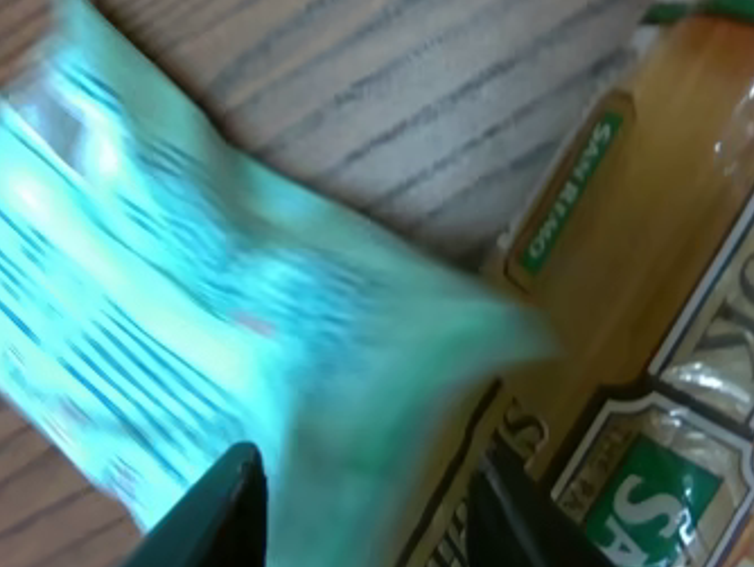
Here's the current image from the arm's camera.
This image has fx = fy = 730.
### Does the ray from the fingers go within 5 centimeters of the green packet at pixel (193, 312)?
yes

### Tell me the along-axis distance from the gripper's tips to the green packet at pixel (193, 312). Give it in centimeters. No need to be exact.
6 centimeters

